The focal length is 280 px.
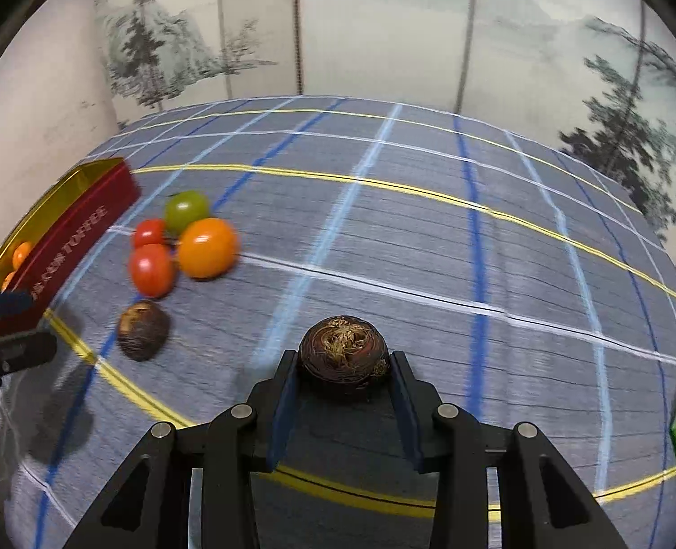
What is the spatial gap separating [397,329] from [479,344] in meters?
0.047

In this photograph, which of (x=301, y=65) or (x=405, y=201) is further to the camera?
(x=301, y=65)

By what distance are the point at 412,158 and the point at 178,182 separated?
0.253 meters

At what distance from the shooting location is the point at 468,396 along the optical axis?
112mm

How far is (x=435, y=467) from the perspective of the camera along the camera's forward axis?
5.9 cm

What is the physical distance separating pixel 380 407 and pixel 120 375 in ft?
0.479

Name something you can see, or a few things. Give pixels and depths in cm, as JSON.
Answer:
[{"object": "dark brown round fruit", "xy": [343, 348], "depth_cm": 9.9}]

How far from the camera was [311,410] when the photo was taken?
11.1 centimetres

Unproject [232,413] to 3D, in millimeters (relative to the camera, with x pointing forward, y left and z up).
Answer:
(71, 32, -41)

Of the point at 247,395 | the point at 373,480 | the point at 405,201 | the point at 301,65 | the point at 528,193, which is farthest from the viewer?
the point at 301,65

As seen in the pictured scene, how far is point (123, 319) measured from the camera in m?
0.117

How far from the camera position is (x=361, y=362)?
0.096m

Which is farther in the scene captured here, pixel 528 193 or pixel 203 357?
pixel 528 193

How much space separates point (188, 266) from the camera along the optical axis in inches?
5.80

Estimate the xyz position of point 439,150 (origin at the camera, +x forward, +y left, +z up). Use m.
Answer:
(0.291, -0.120, 0.150)

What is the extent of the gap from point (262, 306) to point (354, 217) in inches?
3.76

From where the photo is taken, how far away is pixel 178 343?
0.132 m

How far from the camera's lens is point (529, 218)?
20.8cm
